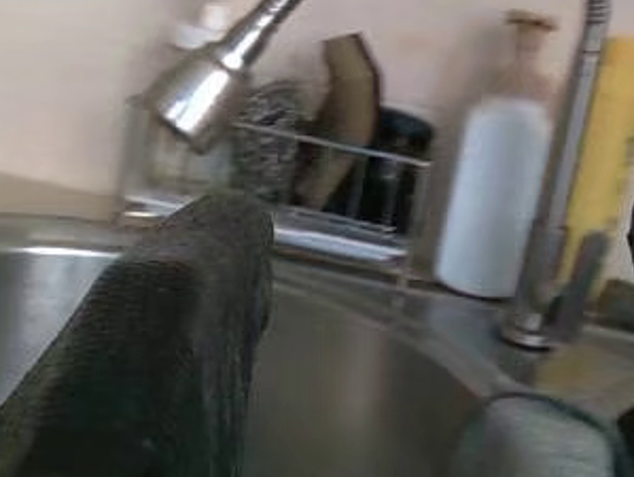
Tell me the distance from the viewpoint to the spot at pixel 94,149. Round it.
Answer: 64 centimetres
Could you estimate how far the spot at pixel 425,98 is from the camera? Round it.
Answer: 60 centimetres
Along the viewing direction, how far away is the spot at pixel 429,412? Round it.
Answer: 46 centimetres
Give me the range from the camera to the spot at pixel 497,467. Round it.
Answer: 38 centimetres
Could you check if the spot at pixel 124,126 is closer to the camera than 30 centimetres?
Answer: No
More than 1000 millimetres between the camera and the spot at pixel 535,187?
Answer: No
